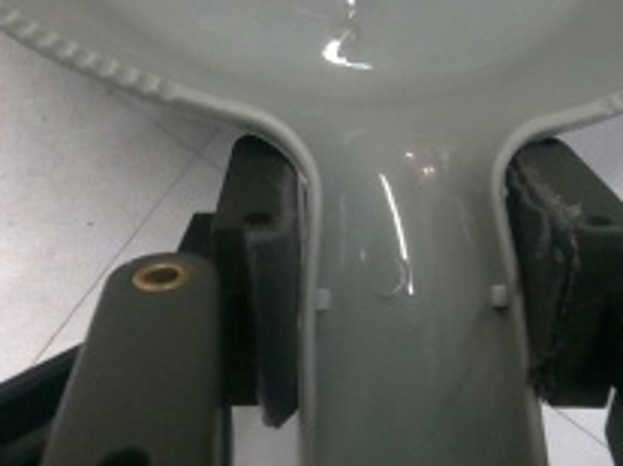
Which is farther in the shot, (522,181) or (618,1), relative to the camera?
(618,1)

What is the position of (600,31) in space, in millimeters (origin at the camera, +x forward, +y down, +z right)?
(120, -38, 55)

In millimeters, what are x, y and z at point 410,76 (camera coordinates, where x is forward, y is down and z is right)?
(124, -30, 19)

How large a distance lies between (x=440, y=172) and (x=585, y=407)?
40mm

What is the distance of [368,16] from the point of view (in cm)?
12.7

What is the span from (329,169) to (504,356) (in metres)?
0.039

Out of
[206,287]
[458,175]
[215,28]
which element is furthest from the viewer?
[215,28]

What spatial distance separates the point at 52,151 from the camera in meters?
0.125

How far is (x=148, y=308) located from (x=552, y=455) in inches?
3.58

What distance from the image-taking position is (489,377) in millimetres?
90

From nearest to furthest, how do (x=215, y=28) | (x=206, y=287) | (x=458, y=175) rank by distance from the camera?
(x=206, y=287) < (x=458, y=175) < (x=215, y=28)

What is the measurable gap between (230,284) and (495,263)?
0.039 m

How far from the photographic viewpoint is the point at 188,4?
0.123m

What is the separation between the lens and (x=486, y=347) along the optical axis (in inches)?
3.60

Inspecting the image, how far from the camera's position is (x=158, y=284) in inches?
3.17

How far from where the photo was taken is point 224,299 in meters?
0.084

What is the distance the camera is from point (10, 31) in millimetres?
92

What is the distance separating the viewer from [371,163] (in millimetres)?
104

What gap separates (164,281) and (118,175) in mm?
51

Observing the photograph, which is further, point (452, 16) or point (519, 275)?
point (452, 16)

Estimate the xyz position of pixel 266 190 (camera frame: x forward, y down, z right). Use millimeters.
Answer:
(90, -6, -6)

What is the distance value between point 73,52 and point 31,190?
4.1cm

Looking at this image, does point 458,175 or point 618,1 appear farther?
point 618,1
